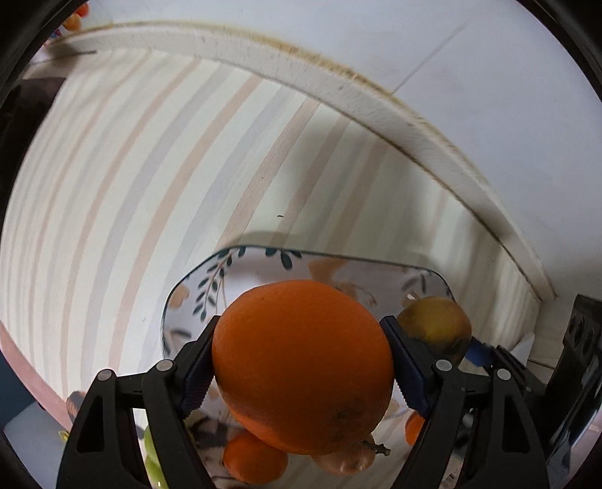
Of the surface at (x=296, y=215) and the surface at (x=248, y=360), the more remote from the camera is the surface at (x=296, y=215).
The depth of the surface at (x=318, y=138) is 194 millimeters.
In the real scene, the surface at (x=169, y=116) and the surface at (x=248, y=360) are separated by 221 millimeters, point to point.
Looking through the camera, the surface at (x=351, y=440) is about 74 millimeters away.
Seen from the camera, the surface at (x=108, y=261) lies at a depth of 155 millimeters.
